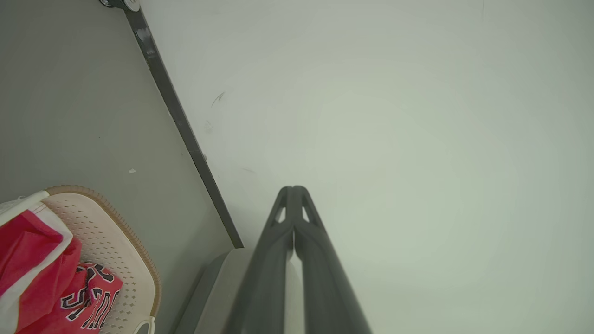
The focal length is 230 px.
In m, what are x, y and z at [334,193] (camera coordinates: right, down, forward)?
(0.142, 0.116, 0.834)

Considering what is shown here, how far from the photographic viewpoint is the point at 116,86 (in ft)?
1.744

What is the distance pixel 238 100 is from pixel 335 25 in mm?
335

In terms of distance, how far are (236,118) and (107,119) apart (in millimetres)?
324

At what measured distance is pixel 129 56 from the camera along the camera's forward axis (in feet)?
1.889

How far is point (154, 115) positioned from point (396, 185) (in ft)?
2.599

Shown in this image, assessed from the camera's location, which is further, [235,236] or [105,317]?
[235,236]

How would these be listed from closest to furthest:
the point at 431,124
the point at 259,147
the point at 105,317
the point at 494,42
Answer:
the point at 105,317 < the point at 494,42 < the point at 431,124 < the point at 259,147

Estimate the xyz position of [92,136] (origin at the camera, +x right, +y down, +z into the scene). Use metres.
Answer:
(-0.435, -0.055, 0.465)

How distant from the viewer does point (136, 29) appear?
0.577m

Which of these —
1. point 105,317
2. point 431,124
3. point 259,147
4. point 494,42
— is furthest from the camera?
point 259,147

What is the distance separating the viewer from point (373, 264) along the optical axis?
37.90 inches

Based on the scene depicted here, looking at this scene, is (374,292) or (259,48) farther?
(374,292)

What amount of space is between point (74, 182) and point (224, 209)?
22.18 inches

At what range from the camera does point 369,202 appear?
2.712ft

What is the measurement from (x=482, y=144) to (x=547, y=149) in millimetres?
188

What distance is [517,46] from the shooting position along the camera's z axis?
1.657 ft

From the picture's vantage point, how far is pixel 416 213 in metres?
0.791

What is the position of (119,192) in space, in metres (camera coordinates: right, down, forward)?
(-0.413, 0.071, 0.515)

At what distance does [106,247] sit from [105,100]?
0.336 meters

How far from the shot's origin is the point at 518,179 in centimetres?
67.2

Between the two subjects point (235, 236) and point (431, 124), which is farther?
point (235, 236)

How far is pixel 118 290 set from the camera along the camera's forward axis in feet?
1.292
